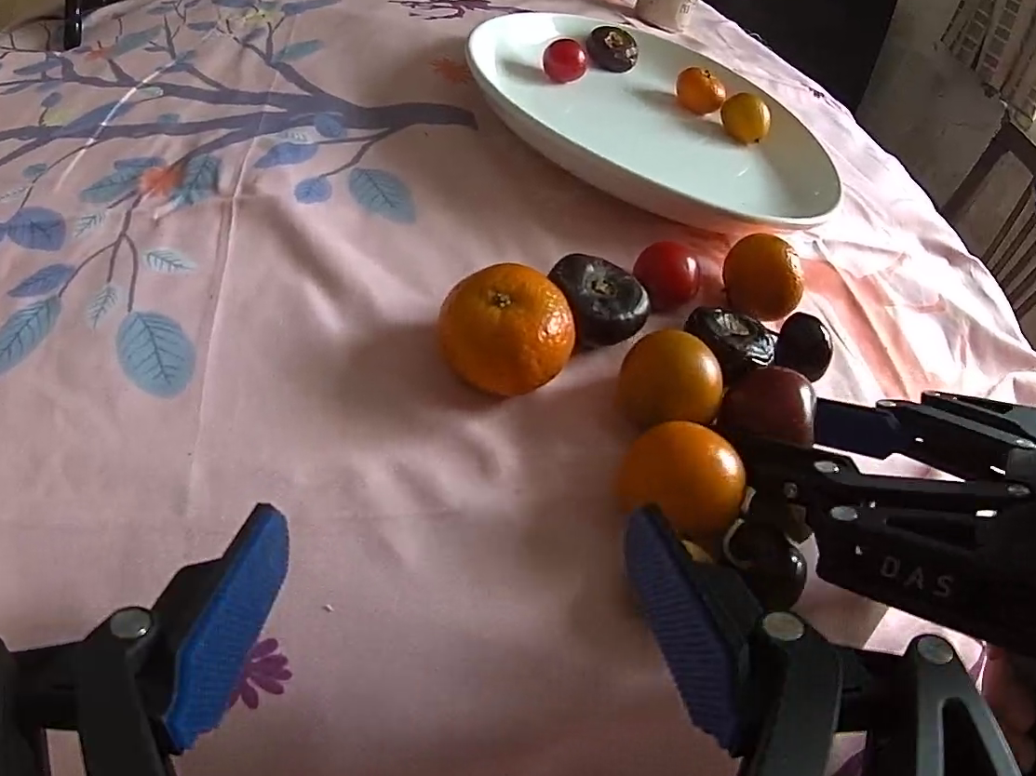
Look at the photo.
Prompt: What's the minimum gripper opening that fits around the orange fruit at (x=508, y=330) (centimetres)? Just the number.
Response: 4.4

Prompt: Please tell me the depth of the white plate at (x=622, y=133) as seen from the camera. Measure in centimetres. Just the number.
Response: 32.0

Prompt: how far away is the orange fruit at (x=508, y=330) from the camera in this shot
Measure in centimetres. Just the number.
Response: 17.6

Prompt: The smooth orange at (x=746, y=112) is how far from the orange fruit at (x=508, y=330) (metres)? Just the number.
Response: 0.291

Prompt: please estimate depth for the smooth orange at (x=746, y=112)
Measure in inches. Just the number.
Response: 13.0

